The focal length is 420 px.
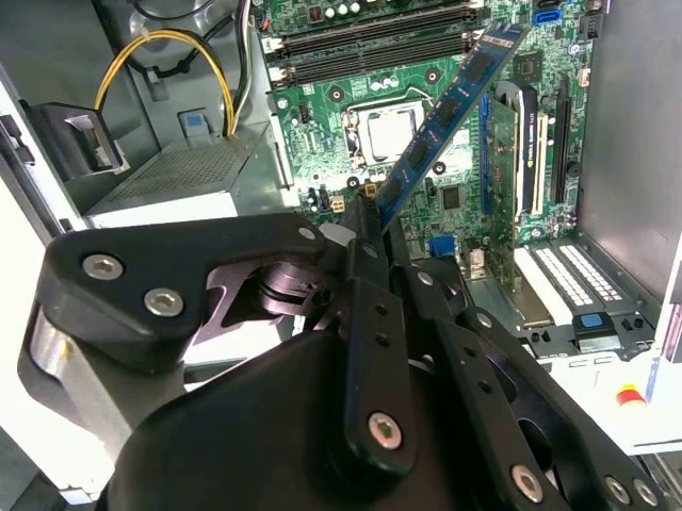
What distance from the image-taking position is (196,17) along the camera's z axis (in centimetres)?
31.1

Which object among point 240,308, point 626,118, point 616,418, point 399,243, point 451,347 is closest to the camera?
point 451,347

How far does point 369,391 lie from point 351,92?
296 millimetres

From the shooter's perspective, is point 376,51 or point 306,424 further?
point 376,51

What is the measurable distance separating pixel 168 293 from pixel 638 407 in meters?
0.583

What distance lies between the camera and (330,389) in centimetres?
7.9

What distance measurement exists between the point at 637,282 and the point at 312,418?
1.081 feet

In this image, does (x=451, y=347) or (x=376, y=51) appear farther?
(x=376, y=51)

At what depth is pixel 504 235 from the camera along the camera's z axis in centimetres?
33.0

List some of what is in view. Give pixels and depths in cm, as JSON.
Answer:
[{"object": "stick", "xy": [447, 113], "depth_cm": 15.2}, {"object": "green motherboard", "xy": [352, 80], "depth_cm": 32.3}]

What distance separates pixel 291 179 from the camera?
367mm

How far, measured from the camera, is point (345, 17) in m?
0.297

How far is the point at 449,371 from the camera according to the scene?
0.089 meters

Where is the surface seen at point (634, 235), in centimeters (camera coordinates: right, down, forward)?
(21.4, -1.2, 30.3)

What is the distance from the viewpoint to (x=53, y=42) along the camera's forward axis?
239 millimetres

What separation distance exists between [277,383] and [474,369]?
4.2 cm

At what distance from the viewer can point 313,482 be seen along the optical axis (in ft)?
0.202

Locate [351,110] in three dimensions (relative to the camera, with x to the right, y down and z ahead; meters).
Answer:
(0.009, -0.112, 0.332)
